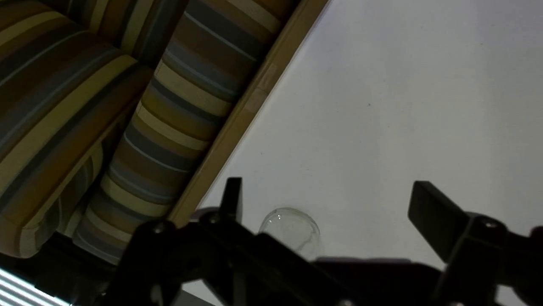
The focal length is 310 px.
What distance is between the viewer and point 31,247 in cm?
41.9

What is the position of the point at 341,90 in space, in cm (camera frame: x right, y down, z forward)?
(8.5, -7.9, 38.2)

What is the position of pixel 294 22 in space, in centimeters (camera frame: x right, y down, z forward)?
(2.9, -16.9, 39.8)

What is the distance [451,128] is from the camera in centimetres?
39.6

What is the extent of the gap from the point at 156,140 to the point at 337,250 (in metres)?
0.316

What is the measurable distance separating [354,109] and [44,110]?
43.1cm

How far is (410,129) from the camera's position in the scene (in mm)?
398

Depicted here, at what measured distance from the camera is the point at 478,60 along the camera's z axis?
36.6 cm

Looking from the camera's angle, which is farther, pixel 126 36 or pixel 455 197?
pixel 126 36

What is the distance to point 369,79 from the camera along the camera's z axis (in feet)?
1.236

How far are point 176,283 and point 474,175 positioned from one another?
434mm

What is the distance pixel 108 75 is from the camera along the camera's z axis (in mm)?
523

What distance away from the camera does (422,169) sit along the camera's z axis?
0.418 meters

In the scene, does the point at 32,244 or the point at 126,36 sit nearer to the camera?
the point at 32,244

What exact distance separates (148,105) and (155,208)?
168mm

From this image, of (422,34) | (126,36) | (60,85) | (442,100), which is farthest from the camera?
(126,36)

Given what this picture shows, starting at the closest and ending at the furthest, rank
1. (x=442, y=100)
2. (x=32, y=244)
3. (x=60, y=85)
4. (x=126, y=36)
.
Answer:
1. (x=442, y=100)
2. (x=32, y=244)
3. (x=60, y=85)
4. (x=126, y=36)

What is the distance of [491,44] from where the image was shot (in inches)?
14.17

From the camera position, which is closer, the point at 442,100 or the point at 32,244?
the point at 442,100

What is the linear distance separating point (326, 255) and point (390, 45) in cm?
30.6

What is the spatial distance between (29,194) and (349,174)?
0.417 meters

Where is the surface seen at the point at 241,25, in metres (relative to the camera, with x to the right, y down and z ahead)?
(-0.041, -0.171, 0.412)

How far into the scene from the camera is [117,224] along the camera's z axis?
1.667 feet
